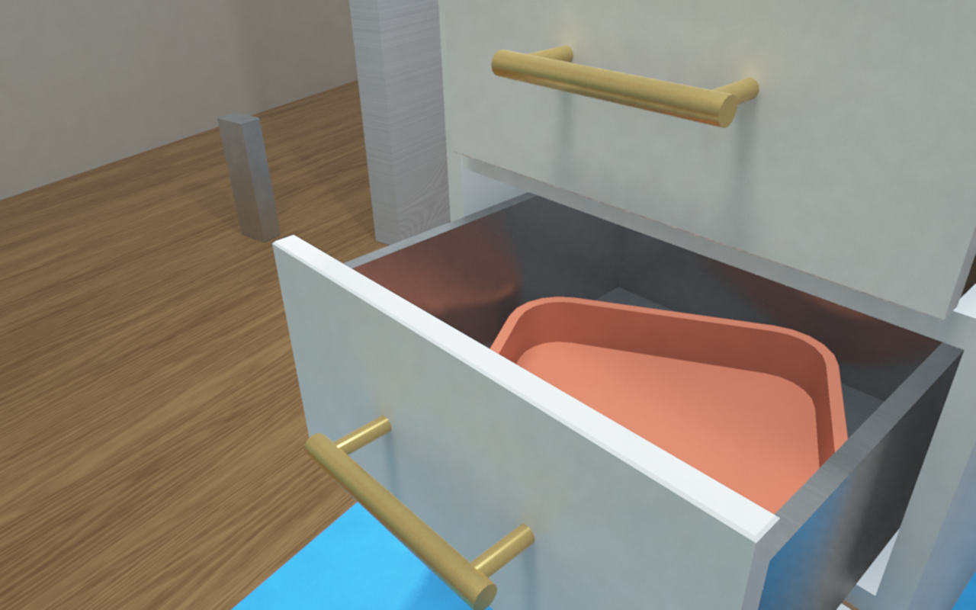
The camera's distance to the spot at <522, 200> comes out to 0.446 metres.
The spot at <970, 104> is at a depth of 0.216 metres.
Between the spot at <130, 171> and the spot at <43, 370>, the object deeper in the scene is the spot at <130, 171>.
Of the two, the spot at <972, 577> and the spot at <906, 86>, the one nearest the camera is the spot at <906, 86>.
